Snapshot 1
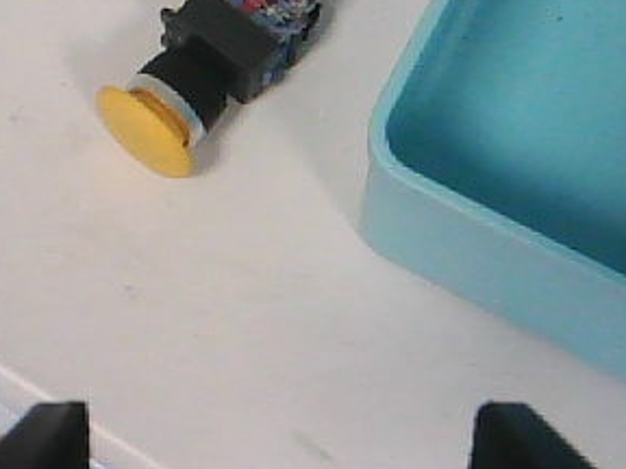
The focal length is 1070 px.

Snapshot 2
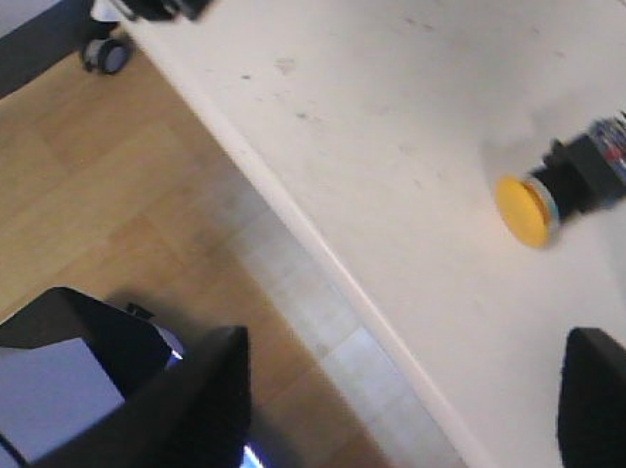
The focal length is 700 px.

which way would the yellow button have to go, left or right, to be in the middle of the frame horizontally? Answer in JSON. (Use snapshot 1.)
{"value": "right"}
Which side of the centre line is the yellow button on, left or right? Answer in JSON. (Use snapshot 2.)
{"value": "right"}
